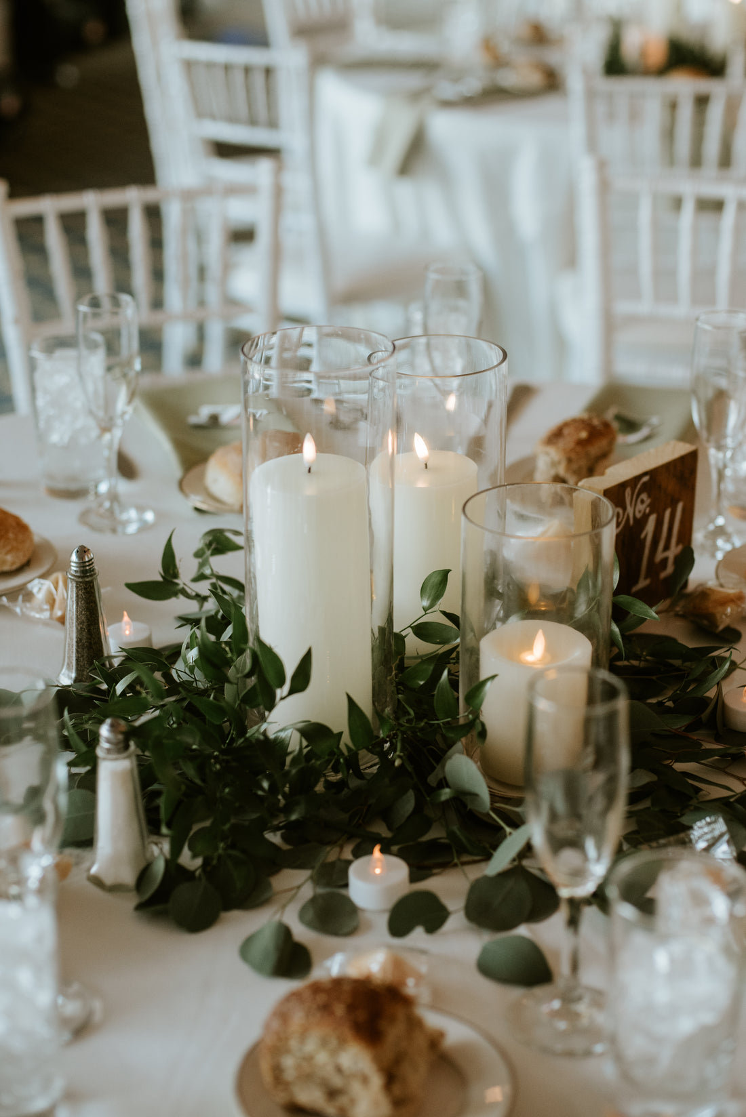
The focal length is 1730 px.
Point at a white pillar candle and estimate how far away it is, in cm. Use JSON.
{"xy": [315, 577], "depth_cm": 115.5}
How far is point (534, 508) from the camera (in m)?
1.21
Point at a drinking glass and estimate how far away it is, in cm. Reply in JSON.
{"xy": [572, 834], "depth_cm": 96.0}
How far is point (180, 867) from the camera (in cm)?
110.4
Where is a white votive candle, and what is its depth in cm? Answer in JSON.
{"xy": [513, 686], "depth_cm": 115.3}
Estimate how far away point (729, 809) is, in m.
1.14
